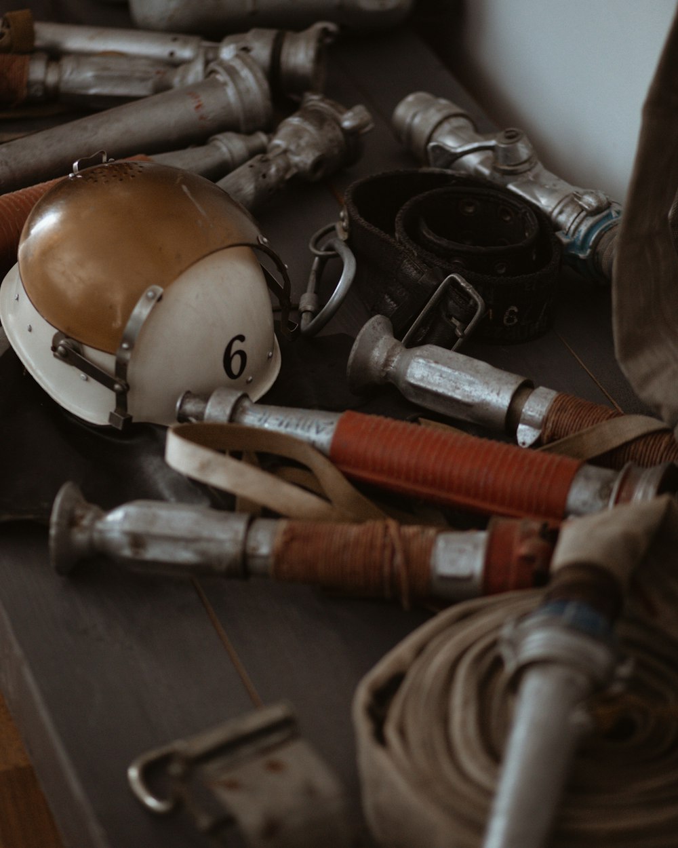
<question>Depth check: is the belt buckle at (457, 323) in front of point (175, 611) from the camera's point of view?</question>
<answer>no</answer>
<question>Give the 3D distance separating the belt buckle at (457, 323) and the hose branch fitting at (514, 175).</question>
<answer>~0.23 metres</answer>
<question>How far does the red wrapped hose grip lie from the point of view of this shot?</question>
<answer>~1.22 metres</answer>
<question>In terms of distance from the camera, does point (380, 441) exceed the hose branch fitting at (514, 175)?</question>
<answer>no</answer>
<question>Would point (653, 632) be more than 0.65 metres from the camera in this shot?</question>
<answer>yes</answer>
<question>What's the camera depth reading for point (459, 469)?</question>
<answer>~1.22 metres</answer>
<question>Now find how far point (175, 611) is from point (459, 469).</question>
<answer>~0.26 metres</answer>
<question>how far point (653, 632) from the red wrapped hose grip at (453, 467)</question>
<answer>~0.21 metres</answer>
